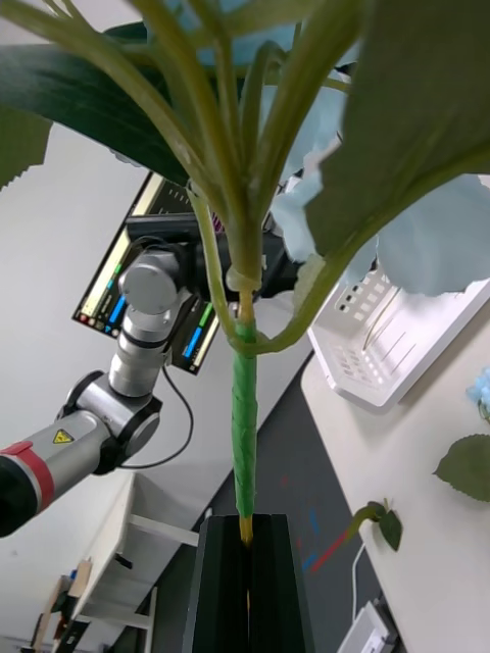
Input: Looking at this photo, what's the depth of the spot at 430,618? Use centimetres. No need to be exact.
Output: ~50 cm
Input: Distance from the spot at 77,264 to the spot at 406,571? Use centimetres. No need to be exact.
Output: ~214 cm
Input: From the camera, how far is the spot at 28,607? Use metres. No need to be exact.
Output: ~3.31 m
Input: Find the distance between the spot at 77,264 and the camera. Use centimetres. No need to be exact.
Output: ~223 cm
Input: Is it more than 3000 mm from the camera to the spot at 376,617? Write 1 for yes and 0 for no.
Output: 0
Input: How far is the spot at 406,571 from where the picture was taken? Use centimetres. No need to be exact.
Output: ~56 cm
